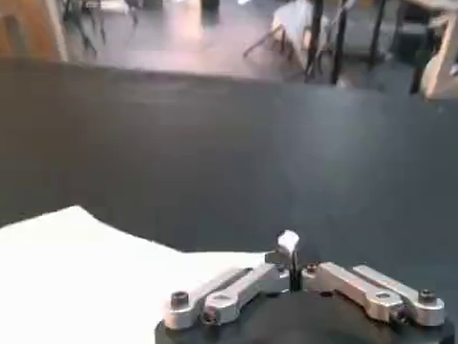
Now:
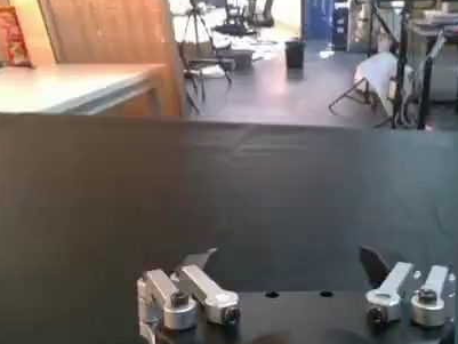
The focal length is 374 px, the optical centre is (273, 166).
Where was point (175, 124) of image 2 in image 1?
[5, 62]
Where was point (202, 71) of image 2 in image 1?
[103, 5]
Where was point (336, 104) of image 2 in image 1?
[251, 53]
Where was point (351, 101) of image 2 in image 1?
[266, 50]
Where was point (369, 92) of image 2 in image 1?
[285, 41]
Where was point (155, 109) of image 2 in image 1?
[18, 43]
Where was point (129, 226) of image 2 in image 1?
out of view
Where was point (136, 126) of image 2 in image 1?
out of view
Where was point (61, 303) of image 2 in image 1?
out of view
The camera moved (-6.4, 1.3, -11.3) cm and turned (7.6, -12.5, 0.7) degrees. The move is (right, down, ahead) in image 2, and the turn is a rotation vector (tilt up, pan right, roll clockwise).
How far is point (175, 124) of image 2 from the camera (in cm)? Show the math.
In image 1: (5, 62)
Lens distortion: too large to triangulate
Depth ≈ 68.8 cm
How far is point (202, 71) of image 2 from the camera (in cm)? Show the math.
In image 1: (103, 5)
Lens distortion: small
Corrected for the turn = (103, 5) rotated by (-7.6, 12.5, -0.7) degrees = (198, 71)
Disparity in x = 198 − 202 = -4 px, too small to triangulate
Depth ≈ 500.0 cm
